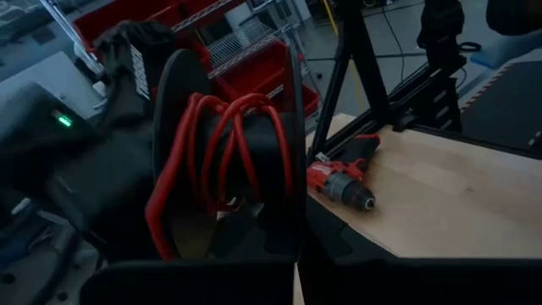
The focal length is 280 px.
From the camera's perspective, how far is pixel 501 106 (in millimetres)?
1604

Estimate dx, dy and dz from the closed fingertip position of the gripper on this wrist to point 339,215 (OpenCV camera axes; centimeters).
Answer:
(11.0, 9.1, 38.7)

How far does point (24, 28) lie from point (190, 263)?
539.6cm

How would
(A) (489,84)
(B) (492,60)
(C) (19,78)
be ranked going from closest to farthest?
1. (B) (492,60)
2. (A) (489,84)
3. (C) (19,78)

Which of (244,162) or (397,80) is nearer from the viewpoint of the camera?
(244,162)

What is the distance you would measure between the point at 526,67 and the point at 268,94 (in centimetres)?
171.6

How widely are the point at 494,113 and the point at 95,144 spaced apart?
6.603 feet

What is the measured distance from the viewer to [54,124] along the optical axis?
0.16 metres

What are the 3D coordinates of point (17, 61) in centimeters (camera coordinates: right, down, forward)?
(-357.1, -130.6, 379.7)

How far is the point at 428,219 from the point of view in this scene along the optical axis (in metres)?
0.41

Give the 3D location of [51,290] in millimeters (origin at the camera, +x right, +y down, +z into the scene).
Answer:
(-2006, 1226, 2456)

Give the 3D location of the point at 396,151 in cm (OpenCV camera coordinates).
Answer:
(25.5, -0.7, 56.1)

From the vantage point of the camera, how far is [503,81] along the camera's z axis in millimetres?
1791

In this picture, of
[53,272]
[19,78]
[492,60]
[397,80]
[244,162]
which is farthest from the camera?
[19,78]

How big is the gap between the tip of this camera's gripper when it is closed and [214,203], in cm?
3.3

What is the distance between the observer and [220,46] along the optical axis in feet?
6.65

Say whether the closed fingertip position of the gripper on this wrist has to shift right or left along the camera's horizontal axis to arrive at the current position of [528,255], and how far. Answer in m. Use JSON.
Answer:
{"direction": "right", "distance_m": 0.280}

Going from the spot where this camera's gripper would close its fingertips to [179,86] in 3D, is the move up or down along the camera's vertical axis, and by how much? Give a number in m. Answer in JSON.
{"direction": "up", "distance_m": 0.046}

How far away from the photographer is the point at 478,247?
340mm

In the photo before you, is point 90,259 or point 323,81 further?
point 323,81

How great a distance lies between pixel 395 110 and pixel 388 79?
2.24 metres

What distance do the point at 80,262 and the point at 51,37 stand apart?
10.883 feet

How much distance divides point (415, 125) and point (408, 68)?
2.36 m

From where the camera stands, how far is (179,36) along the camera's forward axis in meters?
1.65

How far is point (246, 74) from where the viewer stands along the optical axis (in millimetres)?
2010

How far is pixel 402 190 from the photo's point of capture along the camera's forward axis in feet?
1.55
